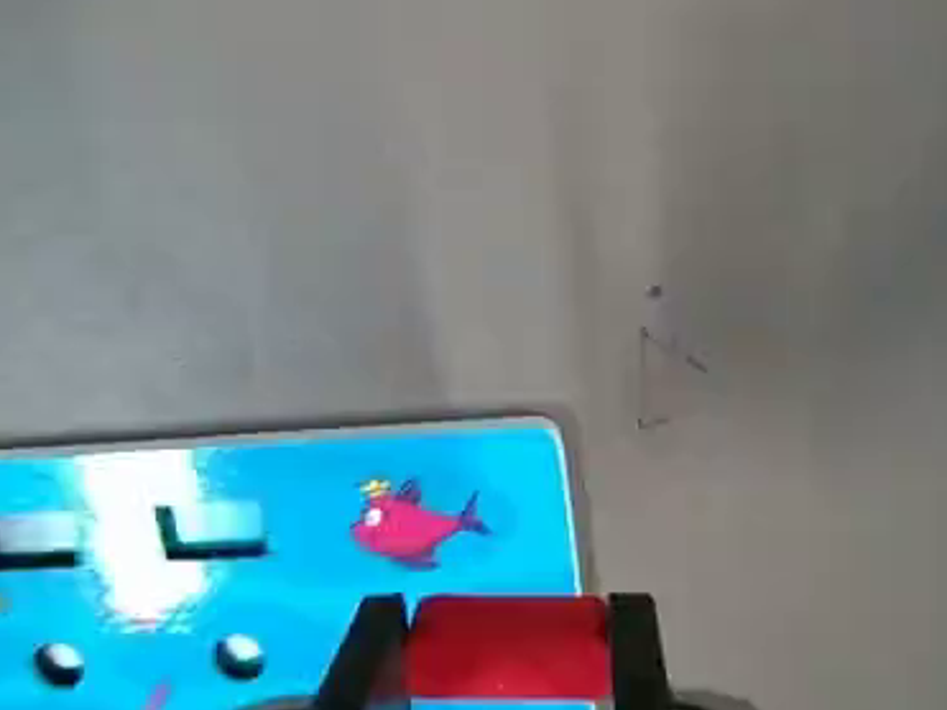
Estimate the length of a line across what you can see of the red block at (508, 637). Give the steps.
Actual size ≈ 1.5 cm
Edge pixels: (507, 697), (509, 597)
Size in the image = √((509 − 507)² + (697 − 597)²) = 100 px
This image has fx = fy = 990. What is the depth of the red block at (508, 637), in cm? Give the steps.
Depth = focal length × actual size / size in the image = 990 × 1.5 / 100 = 14.8 cm
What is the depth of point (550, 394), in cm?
21.4
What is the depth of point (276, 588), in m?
0.228
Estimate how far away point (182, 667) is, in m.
0.236
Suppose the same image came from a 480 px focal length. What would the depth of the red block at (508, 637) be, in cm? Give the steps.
Depth = focal length × actual size / size in the image = 480 × 1.5 / 100 = 7.2 cm
